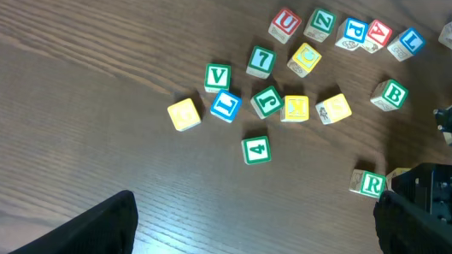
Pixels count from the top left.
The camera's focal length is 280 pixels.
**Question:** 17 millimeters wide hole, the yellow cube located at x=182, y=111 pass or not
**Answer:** no

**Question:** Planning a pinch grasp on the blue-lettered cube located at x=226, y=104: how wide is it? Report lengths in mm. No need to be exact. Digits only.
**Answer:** 31

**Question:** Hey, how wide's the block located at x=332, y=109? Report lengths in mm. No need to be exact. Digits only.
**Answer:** 38

